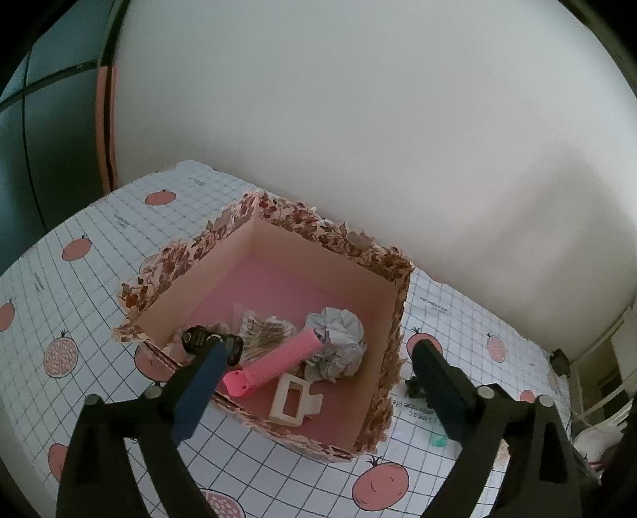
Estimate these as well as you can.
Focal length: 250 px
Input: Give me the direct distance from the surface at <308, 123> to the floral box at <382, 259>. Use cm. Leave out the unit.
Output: 37.3
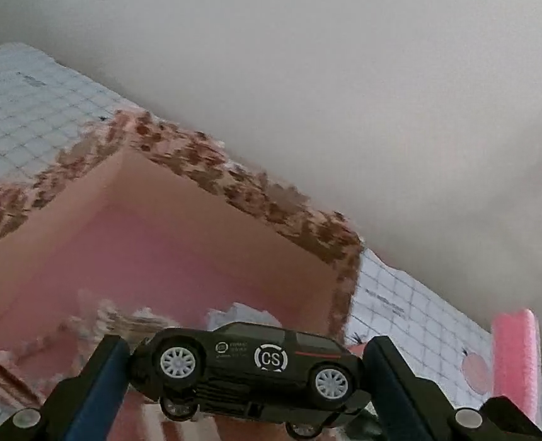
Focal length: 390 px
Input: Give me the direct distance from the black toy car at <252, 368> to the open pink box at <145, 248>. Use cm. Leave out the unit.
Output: 27.0
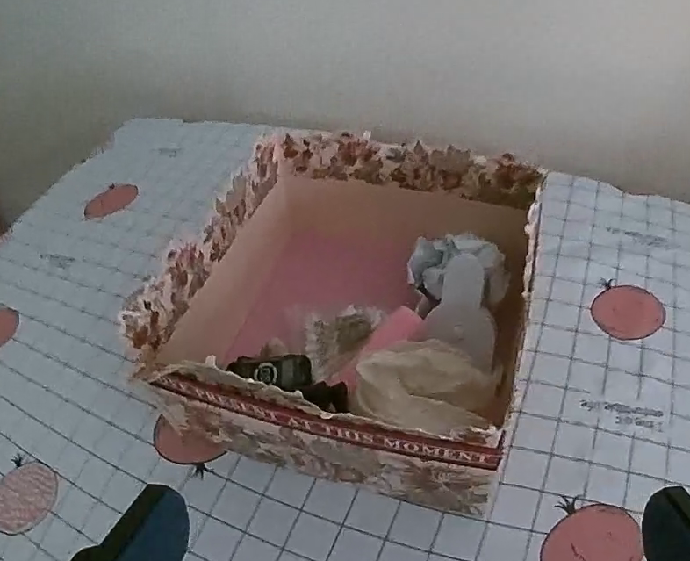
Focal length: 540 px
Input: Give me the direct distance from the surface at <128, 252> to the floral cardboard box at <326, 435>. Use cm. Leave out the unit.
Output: 35.9
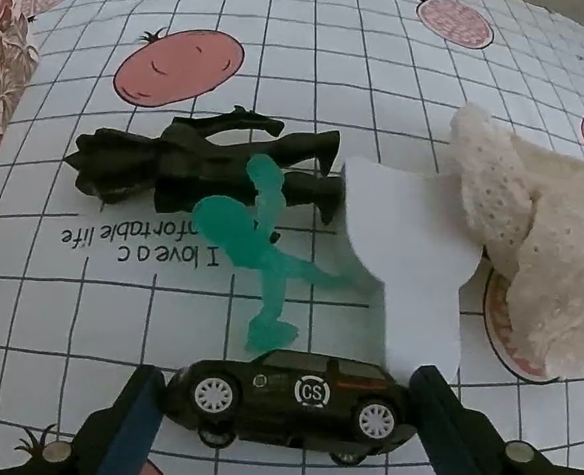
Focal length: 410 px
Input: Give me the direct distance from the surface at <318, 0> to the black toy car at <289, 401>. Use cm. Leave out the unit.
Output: 24.9
